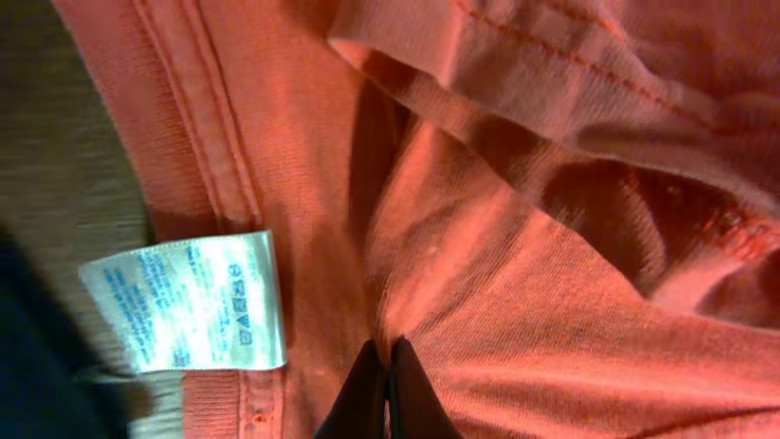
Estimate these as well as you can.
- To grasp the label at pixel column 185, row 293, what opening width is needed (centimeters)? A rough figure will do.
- 4 cm.
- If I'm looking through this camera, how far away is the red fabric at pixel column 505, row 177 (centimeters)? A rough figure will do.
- 9 cm.
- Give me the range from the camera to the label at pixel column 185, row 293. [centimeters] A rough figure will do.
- 8 cm.
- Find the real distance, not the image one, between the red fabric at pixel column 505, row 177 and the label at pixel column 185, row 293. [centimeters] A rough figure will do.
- 7 cm.
